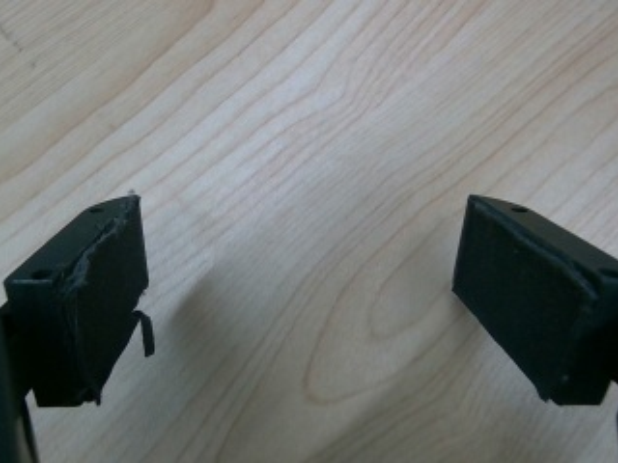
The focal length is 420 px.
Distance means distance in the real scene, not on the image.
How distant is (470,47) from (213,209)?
0.313 ft

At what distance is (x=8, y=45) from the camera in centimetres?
14.8

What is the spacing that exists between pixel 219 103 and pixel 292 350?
0.080 m

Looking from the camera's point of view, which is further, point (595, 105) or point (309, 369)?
point (595, 105)

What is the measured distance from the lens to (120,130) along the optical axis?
0.131 m

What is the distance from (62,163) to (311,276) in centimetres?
8.8

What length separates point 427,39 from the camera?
13.9 centimetres

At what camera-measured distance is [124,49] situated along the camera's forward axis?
5.66 inches

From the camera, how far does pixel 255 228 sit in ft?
0.382

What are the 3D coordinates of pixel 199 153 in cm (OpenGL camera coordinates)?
(-3.4, 2.4, -12.6)

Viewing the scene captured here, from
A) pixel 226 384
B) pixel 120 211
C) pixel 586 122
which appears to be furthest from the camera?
pixel 586 122

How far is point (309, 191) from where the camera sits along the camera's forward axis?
0.120 metres

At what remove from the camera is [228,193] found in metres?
0.121

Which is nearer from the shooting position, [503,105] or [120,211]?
[120,211]

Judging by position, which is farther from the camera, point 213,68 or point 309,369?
point 213,68

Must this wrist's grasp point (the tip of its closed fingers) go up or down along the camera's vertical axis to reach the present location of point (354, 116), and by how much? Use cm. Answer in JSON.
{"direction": "up", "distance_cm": 3.7}

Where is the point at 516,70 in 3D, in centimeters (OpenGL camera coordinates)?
(6.2, 4.9, -13.3)

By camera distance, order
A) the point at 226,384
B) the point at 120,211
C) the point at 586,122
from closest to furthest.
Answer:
the point at 120,211 → the point at 226,384 → the point at 586,122

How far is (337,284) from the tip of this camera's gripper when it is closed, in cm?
1.4

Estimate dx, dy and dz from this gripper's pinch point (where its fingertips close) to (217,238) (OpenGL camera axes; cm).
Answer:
(-2.6, 0.0, -0.4)

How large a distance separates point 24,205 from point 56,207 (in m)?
0.011

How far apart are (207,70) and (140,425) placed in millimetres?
109

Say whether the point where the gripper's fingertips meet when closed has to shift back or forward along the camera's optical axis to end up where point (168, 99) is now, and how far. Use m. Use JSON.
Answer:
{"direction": "forward", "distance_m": 0.022}

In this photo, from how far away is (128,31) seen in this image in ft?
0.482

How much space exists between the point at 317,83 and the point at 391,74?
2.3 centimetres

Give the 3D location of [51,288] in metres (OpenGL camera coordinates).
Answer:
(-0.036, -0.008, -0.056)

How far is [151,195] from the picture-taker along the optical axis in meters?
0.121
